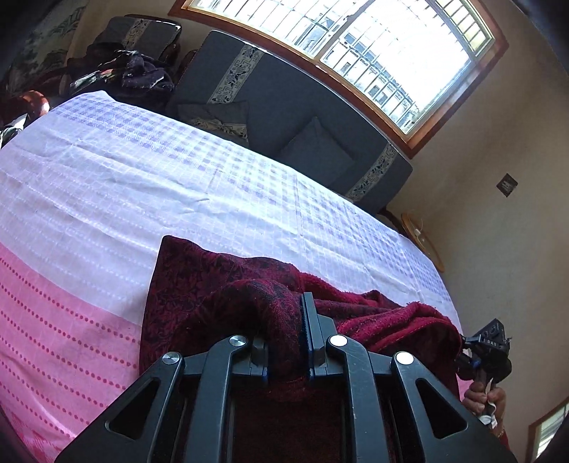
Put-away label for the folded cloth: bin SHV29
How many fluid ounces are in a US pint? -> 16 fluid ounces
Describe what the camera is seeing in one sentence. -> A dark red cloth is draped in front of a black gripper on a surface with a pale checked cover, with dark padded furniture and a barred window behind and a hand holding another black device at the right.
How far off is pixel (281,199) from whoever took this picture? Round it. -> 39 cm.
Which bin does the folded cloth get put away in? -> Bin SHV29
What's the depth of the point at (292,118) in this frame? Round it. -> 106 cm.
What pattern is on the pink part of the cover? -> Rows of darker pink dots
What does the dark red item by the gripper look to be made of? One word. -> Fabric
